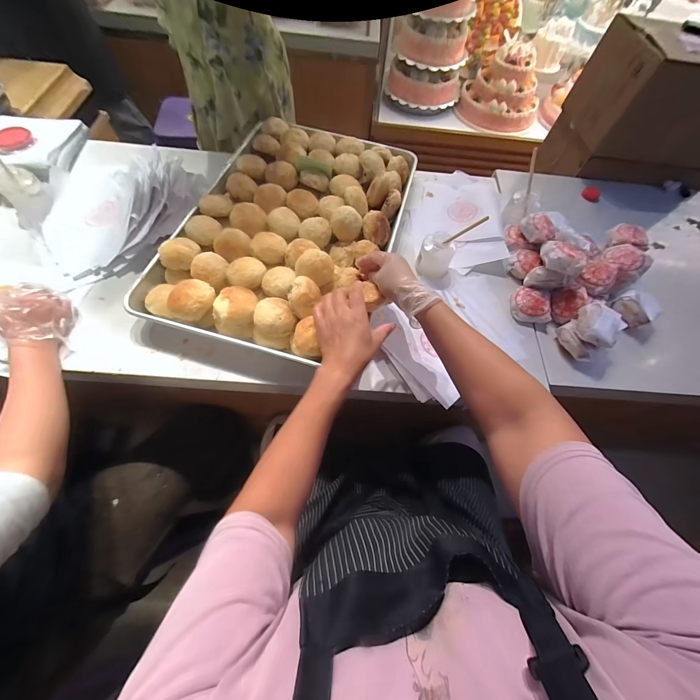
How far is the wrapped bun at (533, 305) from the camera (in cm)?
57.6
